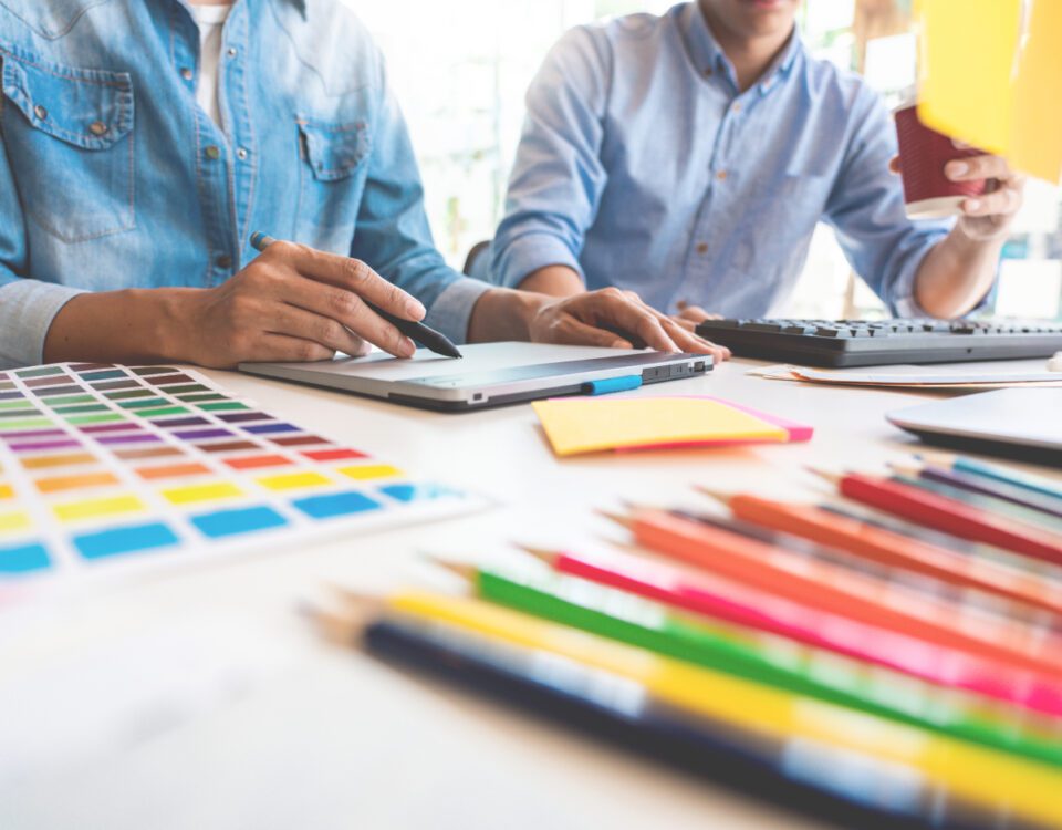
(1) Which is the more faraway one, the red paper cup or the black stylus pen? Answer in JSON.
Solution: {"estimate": "red paper cup"}
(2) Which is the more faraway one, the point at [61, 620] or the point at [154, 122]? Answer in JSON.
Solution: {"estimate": "point at [154, 122]"}
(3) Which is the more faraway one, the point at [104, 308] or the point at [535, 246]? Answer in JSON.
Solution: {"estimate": "point at [535, 246]"}
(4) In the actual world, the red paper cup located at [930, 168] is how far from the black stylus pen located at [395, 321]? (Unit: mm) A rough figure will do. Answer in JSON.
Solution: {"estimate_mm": 415}
